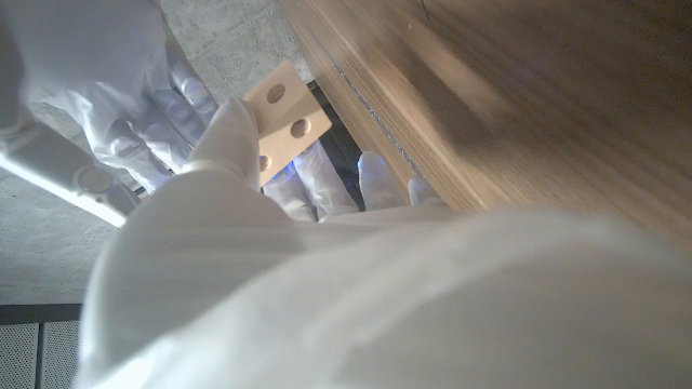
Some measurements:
What depth would a depth sensor at the camera report for the spot at 428,38?
Roughly 16.5 cm from the viewpoint.
Report the depth value at the spot at 507,137.
That's 14.4 cm.
Report the depth value at the spot at 261,93.
Roughly 13.6 cm from the viewpoint.
Please tell me whether the spot at 229,37 or the spot at 453,74 is farther from the camera.
The spot at 229,37.
Give an estimate of the distance between the spot at 261,93 and the spot at 507,137.
The distance is about 14.7 cm.
Which of these is closer to the viewer: the spot at 580,48 or the spot at 223,55?
It looks like the spot at 580,48 is nearer.
